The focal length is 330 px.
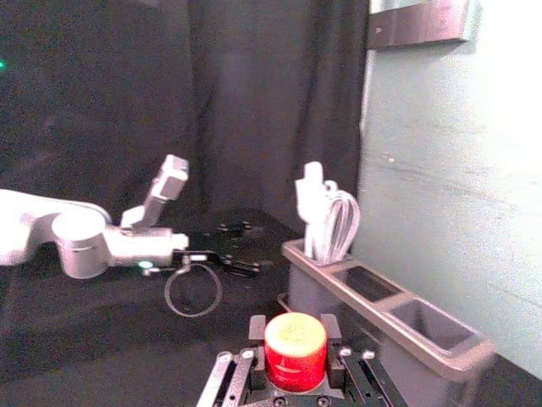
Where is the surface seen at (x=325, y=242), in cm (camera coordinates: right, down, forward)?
(6.5, 4.5, 39.1)

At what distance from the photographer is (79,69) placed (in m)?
0.71

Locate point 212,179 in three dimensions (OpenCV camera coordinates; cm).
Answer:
(-16.4, -7.0, 94.0)

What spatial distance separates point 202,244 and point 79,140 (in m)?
0.47

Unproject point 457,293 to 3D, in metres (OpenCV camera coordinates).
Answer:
(0.468, 0.224, 0.826)

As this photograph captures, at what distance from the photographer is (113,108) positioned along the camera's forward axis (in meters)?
0.77

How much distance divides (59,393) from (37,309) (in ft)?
0.63

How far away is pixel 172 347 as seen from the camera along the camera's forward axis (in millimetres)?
461

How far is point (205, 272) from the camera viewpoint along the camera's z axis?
2.116 feet

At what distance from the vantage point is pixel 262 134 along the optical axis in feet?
3.11

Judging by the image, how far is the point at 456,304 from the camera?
83.2 centimetres

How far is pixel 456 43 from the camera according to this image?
74.3cm

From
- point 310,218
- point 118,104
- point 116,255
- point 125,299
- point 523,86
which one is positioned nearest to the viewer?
point 310,218

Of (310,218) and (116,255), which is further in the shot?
(116,255)

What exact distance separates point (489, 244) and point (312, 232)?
1.820 feet

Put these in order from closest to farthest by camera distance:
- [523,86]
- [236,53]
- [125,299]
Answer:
[125,299] → [523,86] → [236,53]

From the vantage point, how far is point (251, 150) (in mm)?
954

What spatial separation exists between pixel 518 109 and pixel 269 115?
572 mm

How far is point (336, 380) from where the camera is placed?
14.4cm

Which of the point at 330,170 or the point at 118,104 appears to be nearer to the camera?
the point at 118,104

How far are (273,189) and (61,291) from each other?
2.020 feet

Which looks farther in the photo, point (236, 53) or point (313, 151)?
point (313, 151)

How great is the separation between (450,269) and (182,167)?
730mm
